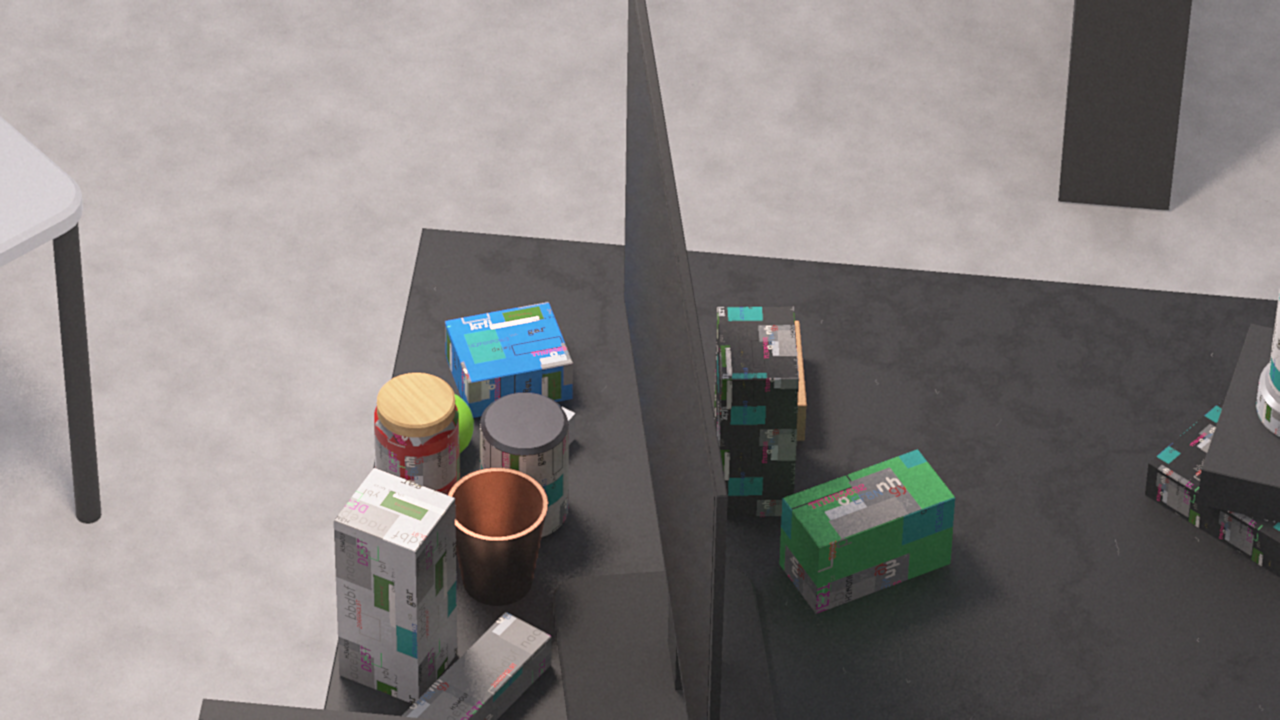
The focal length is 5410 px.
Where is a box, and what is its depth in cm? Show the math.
Position in the image: (866, 531)
Edges: (780, 563), (954, 498)
Size in pixels = sqrt((954 - 780)^2 + (563 - 498)^2) = 186 px
Physical size: about 15.7 cm
Depth = focal length * physical size / size in pixels = 5410 * 15.7 / 186 = 456.7 cm
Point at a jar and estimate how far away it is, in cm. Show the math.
Position in the image: (418, 431)
Edges: (417, 373), (417, 483)
Size in pixels = 483 - 373 = 110 px
Physical size: about 9.2 cm
Depth = focal length * physical size / size in pixels = 5410 * 9.2 / 110 = 452.5 cm
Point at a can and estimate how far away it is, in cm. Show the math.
Position in the image: (530, 447)
Edges: (481, 465), (568, 465)
Size in pixels = 568 - 481 = 87 px
Physical size: about 7.3 cm
Depth = focal length * physical size / size in pixels = 5410 * 7.3 / 87 = 453.9 cm
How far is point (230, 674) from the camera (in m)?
5.666
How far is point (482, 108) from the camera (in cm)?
631.5
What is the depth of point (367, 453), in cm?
590.4
